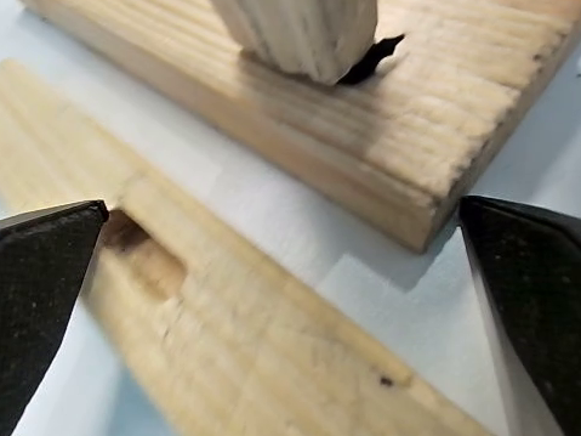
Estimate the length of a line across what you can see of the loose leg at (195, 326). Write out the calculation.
Actual span ≈ 3.9 cm
Edges: (146, 390), (256, 249)
Span in pixels = sqrt((256 - 146)^2 + (390 - 249)^2) = 179 px
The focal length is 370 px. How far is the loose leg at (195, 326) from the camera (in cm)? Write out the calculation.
Depth = focal length * actual span / span in pixels = 370 * 3.9 / 179 = 8.1 cm
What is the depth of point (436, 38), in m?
0.091
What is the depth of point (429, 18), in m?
0.094
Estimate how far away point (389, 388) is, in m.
0.071
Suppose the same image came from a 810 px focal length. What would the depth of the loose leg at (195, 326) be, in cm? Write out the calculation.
Depth = focal length * actual span / span in pixels = 810 * 3.9 / 179 = 17.6 cm
